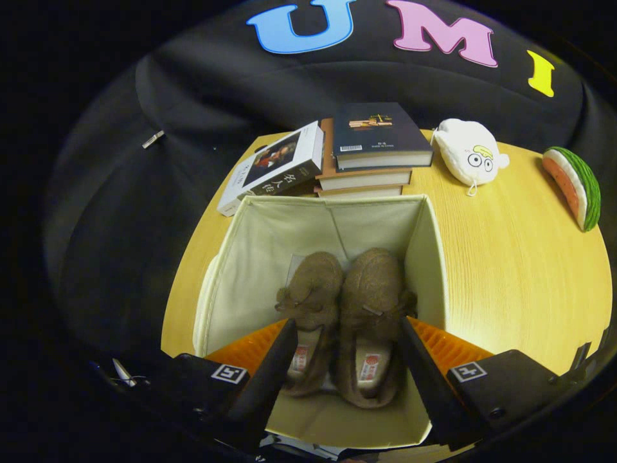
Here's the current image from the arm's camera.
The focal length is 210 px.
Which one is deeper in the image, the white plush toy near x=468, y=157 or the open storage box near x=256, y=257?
white plush toy
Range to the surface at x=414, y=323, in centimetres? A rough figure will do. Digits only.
12
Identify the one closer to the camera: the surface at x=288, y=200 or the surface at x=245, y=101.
surface at x=288, y=200
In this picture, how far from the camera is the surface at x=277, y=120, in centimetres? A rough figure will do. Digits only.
67
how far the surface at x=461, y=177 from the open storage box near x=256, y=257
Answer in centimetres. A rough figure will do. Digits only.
41
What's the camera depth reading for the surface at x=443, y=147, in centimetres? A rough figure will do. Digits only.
35
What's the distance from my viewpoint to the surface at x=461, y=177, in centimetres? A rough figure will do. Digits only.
34
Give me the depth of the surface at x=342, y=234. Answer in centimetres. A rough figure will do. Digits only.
24
